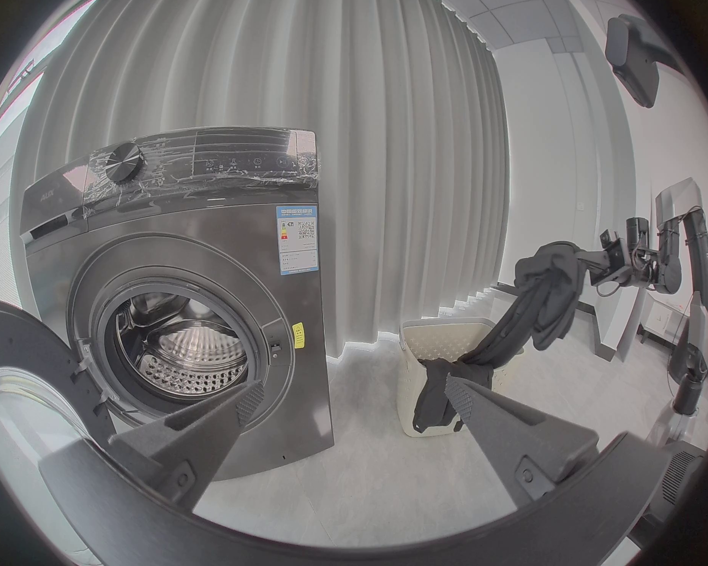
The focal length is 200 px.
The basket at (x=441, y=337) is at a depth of 70 cm.
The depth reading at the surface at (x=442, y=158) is 103 cm.
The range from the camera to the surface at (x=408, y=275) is 118 cm.
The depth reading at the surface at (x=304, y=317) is 35 cm.
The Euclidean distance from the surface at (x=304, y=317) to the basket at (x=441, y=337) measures 57 cm.
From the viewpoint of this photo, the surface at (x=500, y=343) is 44 cm away.
